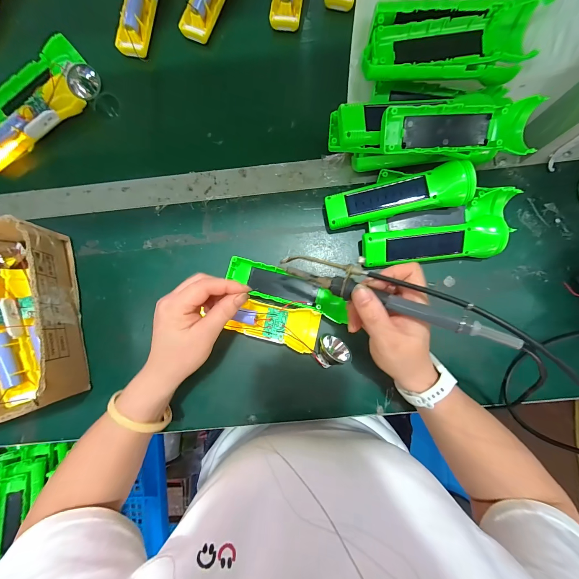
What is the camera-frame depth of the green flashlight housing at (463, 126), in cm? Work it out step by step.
Edge pixels: (381, 128), (526, 126)
True span across the view ≈ 15.2 cm
Span in pixels = √((526 − 381)² + (128 − 126)²) = 145 px
Focal length ≈ 270 px
Distance = focal length × true span ÷ span in pixels = 270 × 15.2 ÷ 145 = 28.3 cm
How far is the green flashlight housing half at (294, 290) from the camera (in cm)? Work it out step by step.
Edge pixels: (226, 271), (346, 308)
True span across the view ≈ 15.8 cm
Span in pixels = √((346 − 226)² + (308 − 271)²) = 126 px
Distance = focal length × true span ÷ span in pixels = 270 × 15.8 ÷ 126 = 33.9 cm
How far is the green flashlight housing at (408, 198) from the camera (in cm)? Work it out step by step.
Edge pixels: (325, 208), (476, 179)
True span across the view ≈ 18.7 cm
Span in pixels = √((476 − 325)² + (208 − 179)²) = 154 px
Distance = focal length × true span ÷ span in pixels = 270 × 18.7 ÷ 154 = 32.8 cm
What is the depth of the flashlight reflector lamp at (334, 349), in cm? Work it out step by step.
Edge pixels: (313, 353), (351, 353)
True span across the view ≈ 4.7 cm
Span in pixels = 351 − 313 = 38 px
Distance = focal length × true span ÷ span in pixels = 270 × 4.7 ÷ 38 = 33.4 cm
